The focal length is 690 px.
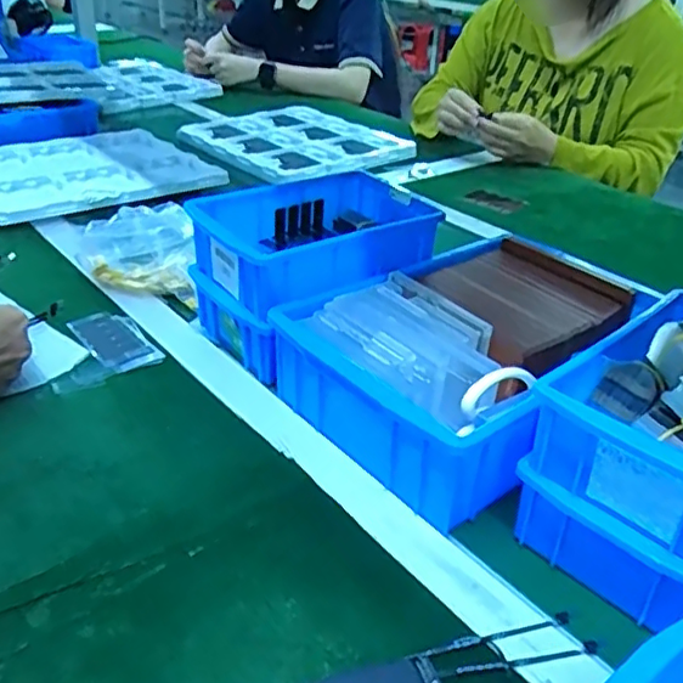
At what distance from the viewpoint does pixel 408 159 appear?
1.19 metres

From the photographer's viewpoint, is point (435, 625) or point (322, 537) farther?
point (322, 537)

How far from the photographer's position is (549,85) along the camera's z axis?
53.16 inches

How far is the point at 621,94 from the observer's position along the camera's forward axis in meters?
1.25

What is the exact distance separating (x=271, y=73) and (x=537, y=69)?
2.057 ft

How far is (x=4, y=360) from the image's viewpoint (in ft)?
1.70

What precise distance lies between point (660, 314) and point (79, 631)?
412 millimetres

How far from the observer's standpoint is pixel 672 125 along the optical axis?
1.24 m

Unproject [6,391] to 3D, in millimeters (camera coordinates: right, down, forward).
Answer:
(-268, 40, 554)

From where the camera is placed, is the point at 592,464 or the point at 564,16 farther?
the point at 564,16

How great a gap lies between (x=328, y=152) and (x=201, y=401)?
69.8 centimetres

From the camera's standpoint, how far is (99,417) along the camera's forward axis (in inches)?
21.42

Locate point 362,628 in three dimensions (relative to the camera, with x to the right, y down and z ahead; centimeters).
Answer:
(1.2, 16.1, 38.6)

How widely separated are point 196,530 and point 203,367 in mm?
201

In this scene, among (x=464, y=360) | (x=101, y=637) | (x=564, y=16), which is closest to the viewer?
(x=101, y=637)

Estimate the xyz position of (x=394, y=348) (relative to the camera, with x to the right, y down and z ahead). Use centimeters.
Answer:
(3.9, 0.5, 50.7)

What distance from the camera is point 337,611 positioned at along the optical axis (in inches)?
15.53

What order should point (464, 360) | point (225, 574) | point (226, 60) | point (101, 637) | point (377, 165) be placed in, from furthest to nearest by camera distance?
point (226, 60), point (377, 165), point (464, 360), point (225, 574), point (101, 637)

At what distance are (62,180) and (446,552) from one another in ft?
2.54

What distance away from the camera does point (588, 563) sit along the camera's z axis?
16.06 inches

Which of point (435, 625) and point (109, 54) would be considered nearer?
point (435, 625)

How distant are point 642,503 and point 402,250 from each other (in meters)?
0.31

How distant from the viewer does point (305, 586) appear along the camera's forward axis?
407 millimetres
